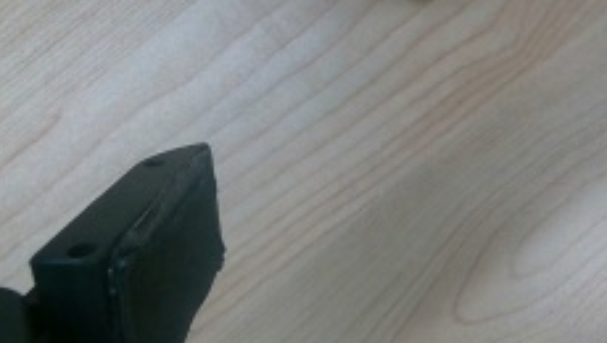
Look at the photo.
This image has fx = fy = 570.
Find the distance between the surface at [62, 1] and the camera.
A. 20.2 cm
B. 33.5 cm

A. 20.2 cm

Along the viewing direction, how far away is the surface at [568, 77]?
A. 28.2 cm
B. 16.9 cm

B. 16.9 cm

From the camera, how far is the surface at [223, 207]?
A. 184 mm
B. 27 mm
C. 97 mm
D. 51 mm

A. 184 mm

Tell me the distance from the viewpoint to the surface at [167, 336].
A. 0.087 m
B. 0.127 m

A. 0.087 m

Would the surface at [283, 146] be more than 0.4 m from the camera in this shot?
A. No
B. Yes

A. No

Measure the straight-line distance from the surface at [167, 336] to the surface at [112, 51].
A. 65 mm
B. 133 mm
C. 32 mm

B. 133 mm

